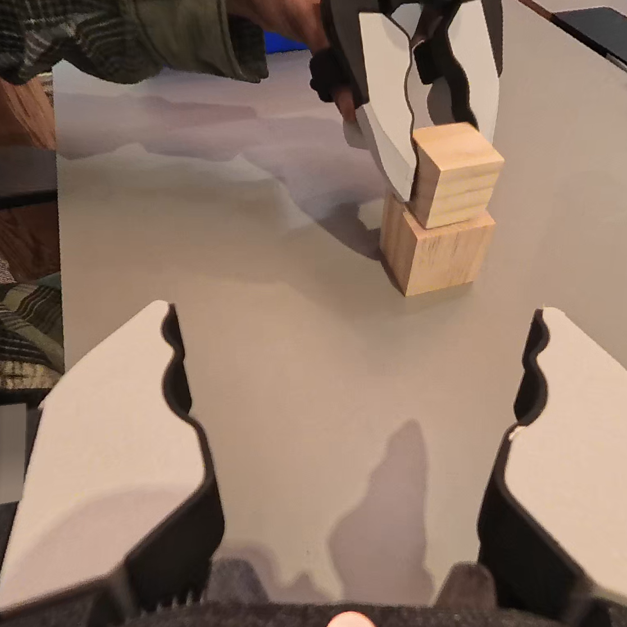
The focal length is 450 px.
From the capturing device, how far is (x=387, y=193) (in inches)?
11.19

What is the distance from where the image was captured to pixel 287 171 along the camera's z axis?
377 millimetres

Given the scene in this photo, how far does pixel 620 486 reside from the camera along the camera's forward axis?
2.61 inches

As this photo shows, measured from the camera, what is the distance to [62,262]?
0.318 meters

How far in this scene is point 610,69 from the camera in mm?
486

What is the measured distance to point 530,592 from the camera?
0.064m

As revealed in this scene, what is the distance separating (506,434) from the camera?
0.751ft

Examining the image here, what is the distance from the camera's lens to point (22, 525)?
0.220 ft

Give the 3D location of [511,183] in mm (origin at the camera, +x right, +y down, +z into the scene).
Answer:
(166, -106, 364)

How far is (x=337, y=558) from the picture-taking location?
19.9cm

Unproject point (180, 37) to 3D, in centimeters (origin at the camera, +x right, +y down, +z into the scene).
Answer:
(-8.3, -17.7, 30.9)

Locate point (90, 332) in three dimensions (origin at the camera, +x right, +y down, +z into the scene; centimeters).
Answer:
(-12.9, 1.3, 28.1)
